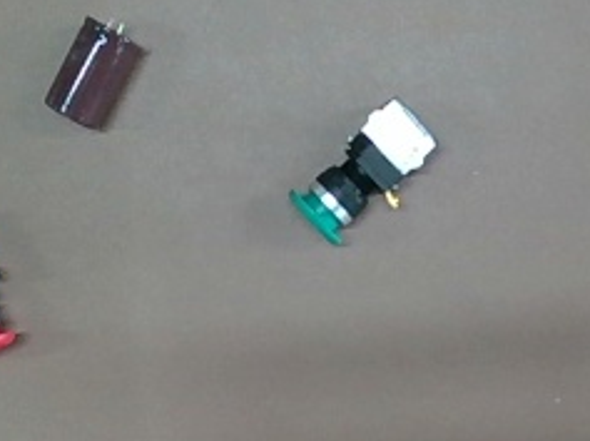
Judging from the image, the dark purple cylinder is about 2.1 in long.
The dark purple cylinder measures 1.3 in across.
The range from the camera to the dark purple cylinder is 19.6 in.
